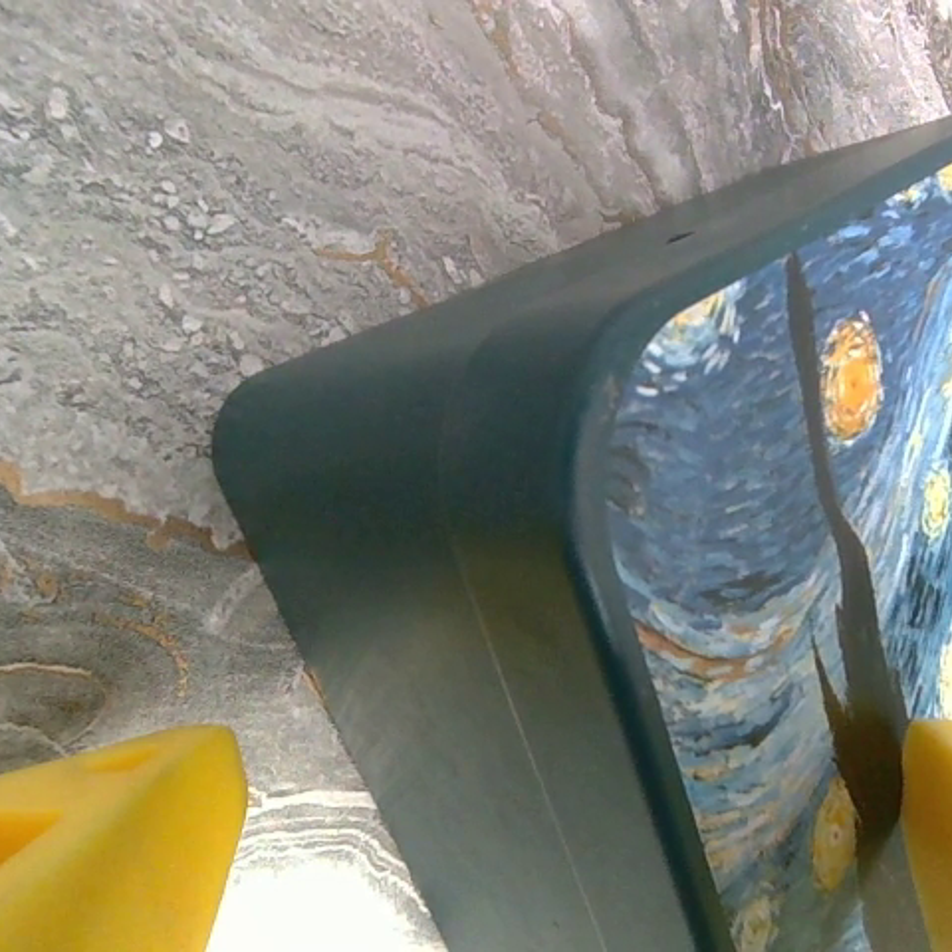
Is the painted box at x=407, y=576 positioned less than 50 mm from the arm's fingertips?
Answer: yep
